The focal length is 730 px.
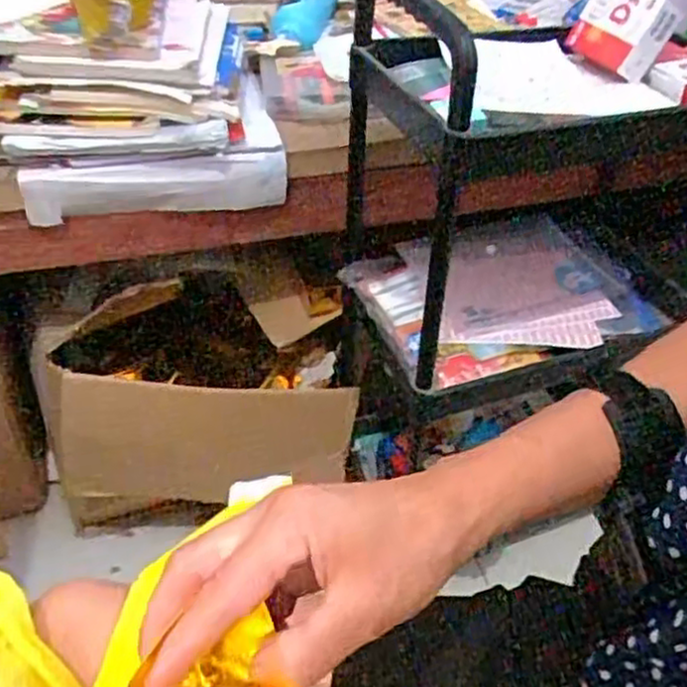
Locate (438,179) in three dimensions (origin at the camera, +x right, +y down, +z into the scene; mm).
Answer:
(112, -193, 838)

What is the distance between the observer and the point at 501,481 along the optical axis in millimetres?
325

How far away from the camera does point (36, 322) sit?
83.0cm

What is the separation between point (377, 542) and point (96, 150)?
550mm

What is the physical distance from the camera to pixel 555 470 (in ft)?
1.089

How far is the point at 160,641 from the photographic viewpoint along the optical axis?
303 millimetres

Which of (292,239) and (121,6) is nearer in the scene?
(121,6)

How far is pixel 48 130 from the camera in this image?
2.318ft

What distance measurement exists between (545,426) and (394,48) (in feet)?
1.570

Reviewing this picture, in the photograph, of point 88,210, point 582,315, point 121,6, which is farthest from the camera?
point 582,315

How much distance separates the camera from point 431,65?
2.247 feet

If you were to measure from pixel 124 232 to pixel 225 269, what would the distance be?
12.5 centimetres

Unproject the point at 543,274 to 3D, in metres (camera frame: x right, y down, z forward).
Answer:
(0.244, -0.085, 0.871)

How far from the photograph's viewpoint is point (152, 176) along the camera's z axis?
0.736 m

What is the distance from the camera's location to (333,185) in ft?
2.652

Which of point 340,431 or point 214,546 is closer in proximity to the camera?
point 214,546

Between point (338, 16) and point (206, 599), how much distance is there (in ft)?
2.889

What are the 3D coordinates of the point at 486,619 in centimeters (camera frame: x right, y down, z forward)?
(8.0, 15.1, 41.9)

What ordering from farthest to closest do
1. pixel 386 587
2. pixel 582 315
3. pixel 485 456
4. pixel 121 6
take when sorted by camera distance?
pixel 582 315, pixel 121 6, pixel 485 456, pixel 386 587

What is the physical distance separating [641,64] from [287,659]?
0.636 metres

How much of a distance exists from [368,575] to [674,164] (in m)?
0.614

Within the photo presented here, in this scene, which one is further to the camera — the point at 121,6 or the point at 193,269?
the point at 193,269

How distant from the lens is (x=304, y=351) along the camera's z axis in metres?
0.930
